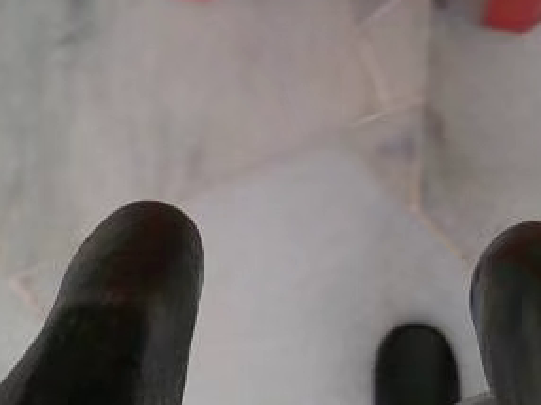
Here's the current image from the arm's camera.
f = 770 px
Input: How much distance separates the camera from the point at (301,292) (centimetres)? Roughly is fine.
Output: 65 centimetres.
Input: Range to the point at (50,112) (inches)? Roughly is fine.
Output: 27 inches.
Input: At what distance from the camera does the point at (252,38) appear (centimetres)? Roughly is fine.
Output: 67 centimetres.
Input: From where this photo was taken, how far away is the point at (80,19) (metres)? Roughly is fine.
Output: 0.68 metres.
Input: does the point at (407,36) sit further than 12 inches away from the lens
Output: Yep.
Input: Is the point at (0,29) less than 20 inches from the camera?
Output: Nope.
